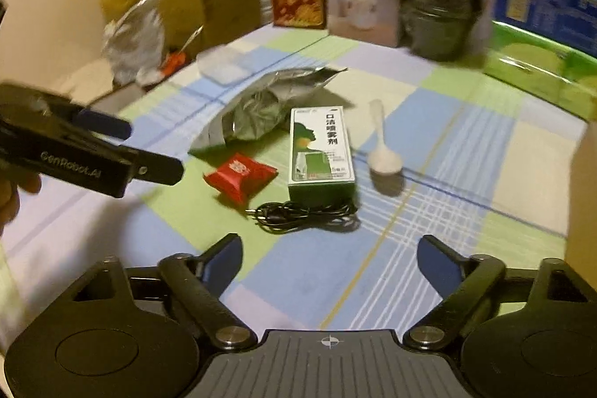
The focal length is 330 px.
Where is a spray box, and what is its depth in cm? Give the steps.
Pixel: (321, 174)
Edges: (289, 157), (350, 155)
Apparent size = sqrt((350 - 289)**2 + (157 - 155)**2) = 61 px
Physical size ~ 5.2 cm
Depth = focal length * physical size / apparent size = 330 * 5.2 / 61 = 28.1 cm
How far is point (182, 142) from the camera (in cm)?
34.8
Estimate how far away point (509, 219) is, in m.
0.260
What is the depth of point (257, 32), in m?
0.592
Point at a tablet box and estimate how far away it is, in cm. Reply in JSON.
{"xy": [555, 8], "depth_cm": 33.4}
